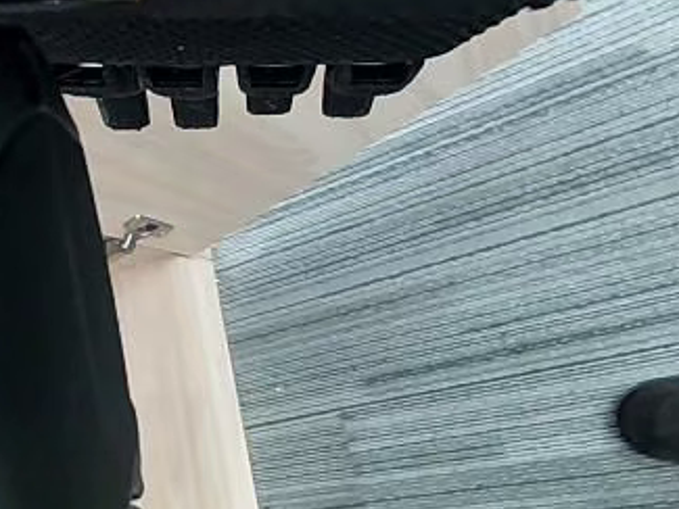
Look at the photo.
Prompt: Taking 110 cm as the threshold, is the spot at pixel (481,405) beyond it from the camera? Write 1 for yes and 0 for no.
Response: 0

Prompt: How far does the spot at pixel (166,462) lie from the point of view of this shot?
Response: 64.2 cm

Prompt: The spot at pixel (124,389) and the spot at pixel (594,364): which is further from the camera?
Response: the spot at pixel (594,364)

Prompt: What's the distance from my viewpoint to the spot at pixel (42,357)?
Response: 5.8 cm

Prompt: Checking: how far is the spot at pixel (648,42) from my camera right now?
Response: 59.8 cm

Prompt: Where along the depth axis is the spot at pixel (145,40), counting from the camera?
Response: 7.2 cm

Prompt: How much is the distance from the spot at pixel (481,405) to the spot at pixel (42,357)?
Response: 59.4 cm

